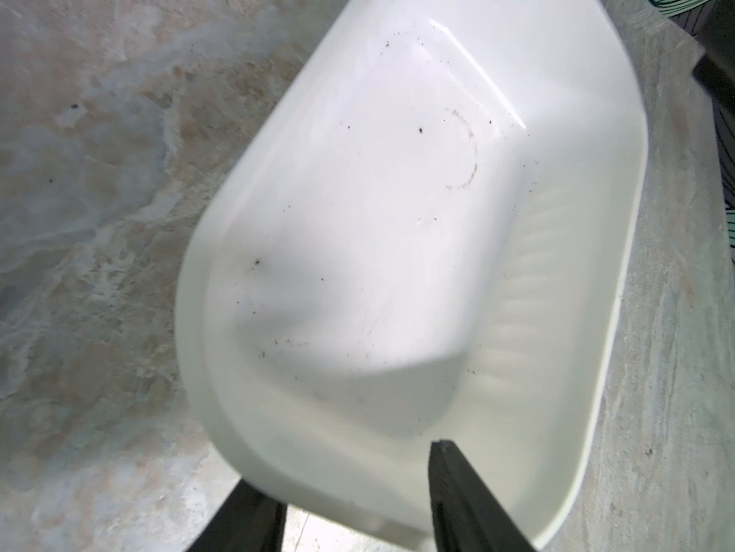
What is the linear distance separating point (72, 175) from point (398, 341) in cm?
15.0

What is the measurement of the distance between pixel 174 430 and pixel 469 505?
109mm

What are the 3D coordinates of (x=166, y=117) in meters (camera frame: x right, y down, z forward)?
(-0.083, -0.061, 0.126)

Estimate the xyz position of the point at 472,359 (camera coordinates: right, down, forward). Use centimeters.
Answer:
(6.2, 4.6, 18.4)

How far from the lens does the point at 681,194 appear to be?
1.186ft

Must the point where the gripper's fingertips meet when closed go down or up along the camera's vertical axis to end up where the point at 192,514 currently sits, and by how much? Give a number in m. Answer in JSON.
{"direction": "down", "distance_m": 0.035}

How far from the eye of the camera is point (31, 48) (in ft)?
0.35

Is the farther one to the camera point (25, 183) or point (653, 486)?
point (653, 486)

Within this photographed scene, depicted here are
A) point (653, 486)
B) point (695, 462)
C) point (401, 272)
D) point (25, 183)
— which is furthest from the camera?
point (695, 462)

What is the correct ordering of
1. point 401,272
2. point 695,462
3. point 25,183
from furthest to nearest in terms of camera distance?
point 695,462, point 401,272, point 25,183

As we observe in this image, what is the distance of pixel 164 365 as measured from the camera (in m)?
0.12

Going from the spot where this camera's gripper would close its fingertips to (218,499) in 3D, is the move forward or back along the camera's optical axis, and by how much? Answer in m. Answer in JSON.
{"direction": "forward", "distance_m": 0.027}

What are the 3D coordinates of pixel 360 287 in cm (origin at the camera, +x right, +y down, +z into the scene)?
(-0.4, 0.6, 15.6)

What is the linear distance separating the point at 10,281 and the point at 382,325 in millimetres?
142

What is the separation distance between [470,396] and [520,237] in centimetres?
10.2

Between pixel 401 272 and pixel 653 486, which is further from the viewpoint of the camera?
pixel 653 486

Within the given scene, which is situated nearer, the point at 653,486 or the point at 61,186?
the point at 61,186

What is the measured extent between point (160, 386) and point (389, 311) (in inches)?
4.12

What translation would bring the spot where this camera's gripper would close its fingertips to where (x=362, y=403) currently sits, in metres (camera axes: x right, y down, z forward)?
(0.000, 0.006, 0.056)

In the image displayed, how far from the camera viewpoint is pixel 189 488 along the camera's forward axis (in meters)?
0.12

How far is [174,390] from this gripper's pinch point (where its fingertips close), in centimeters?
7.7

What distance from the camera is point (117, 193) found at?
0.12 m

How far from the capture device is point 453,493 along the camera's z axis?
0.242ft

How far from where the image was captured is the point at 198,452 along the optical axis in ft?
0.39

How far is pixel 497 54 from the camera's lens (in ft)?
0.64

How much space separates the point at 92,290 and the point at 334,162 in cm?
11.1

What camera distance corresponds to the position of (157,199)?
0.12 metres
